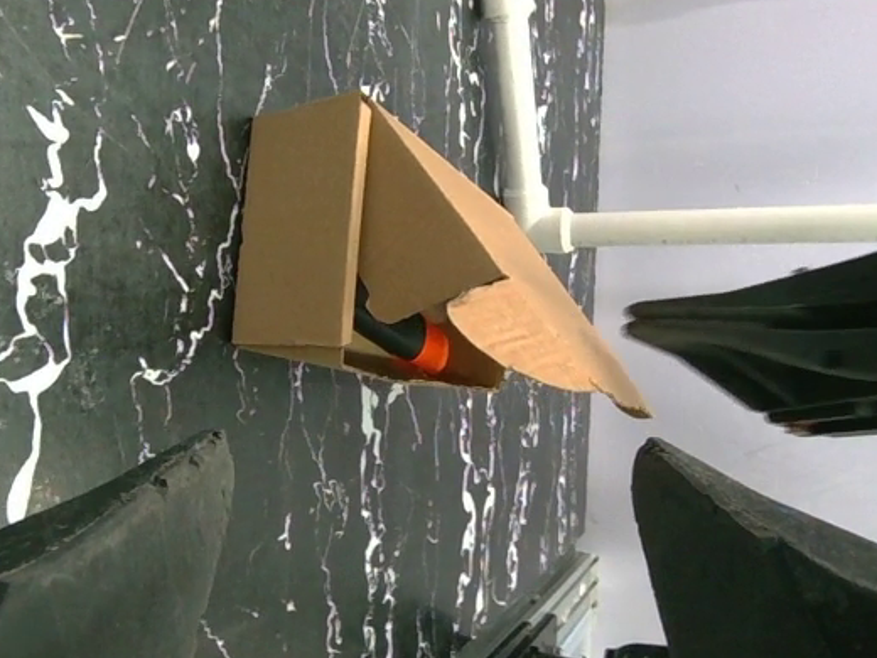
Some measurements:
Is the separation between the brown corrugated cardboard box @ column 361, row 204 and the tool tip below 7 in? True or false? True.
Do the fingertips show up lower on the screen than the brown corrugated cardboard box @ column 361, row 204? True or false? True.
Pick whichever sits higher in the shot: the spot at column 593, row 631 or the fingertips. The fingertips.
